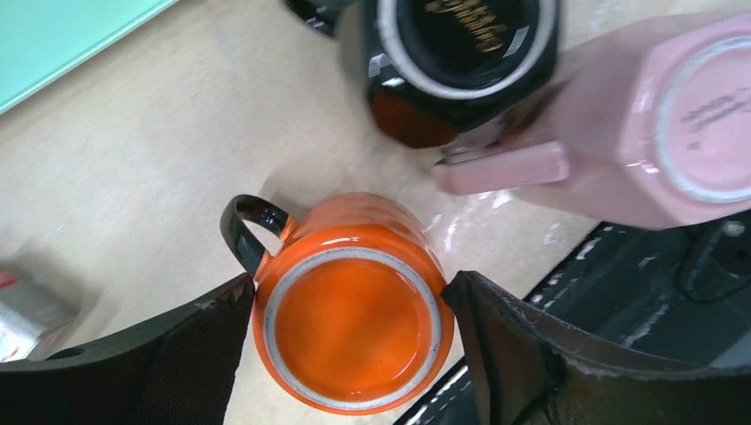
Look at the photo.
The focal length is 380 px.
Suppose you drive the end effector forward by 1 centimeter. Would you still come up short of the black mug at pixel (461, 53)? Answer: yes
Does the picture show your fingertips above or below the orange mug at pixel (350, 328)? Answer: above
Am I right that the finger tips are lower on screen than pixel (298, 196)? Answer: yes
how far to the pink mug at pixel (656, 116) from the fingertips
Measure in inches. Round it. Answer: about 4 inches
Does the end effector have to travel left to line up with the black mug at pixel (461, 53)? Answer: no
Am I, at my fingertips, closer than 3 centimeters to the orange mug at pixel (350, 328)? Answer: yes
